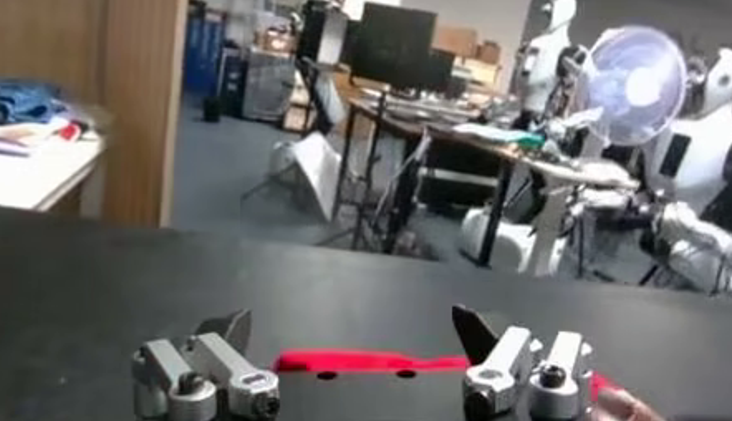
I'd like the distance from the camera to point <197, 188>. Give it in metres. 3.43 meters
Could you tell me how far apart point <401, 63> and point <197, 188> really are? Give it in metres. 1.77 meters
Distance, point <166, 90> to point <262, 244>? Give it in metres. 0.48 meters
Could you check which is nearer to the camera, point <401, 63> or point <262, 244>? Point <262, 244>
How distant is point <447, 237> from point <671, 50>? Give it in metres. 1.97 meters
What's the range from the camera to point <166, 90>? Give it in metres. 0.97 meters
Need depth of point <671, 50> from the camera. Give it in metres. 1.67 meters
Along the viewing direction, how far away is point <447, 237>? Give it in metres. 3.49 meters
